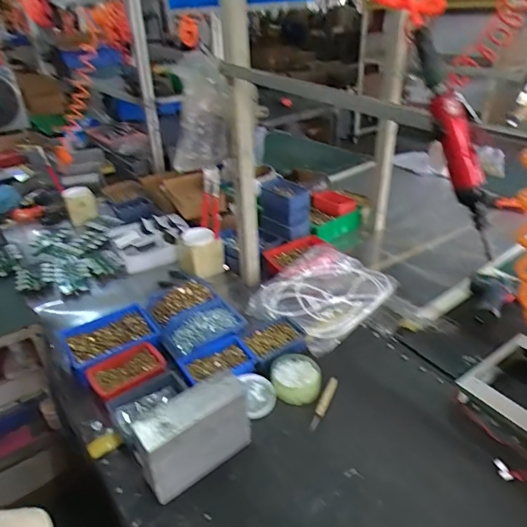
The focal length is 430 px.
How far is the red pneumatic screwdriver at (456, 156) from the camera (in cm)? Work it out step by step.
Opposite edges: (429, 30), (487, 258)
Actual size across the line of sight ≈ 30.7 cm
Size in pixels = sqrt((487 - 429)^2 + (258 - 30)^2) = 235 px
Depth = focal length * actual size / size in pixels = 430 * 30.7 / 235 = 56.2 cm
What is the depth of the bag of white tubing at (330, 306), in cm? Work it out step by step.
Opposite edges: (247, 313), (396, 281)
Actual size across the line of sight ≈ 41.4 cm
Size in pixels = sqrt((396 - 247)^2 + (313 - 281)^2) = 152 px
Depth = focal length * actual size / size in pixels = 430 * 41.4 / 152 = 117.1 cm
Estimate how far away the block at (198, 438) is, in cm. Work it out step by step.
Opposite edges: (138, 462), (244, 390)
Actual size across the line of sight ≈ 22.3 cm
Size in pixels = sqrt((244 - 138)^2 + (462 - 390)^2) = 128 px
Depth = focal length * actual size / size in pixels = 430 * 22.3 / 128 = 74.9 cm
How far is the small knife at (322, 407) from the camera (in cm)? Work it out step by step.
Opposite edges: (335, 377), (311, 431)
Actual size across the line of sight ≈ 12.0 cm
Size in pixels = sqrt((335 - 311)^2 + (431 - 377)^2) = 59 px
Depth = focal length * actual size / size in pixels = 430 * 12.0 / 59 = 87.5 cm
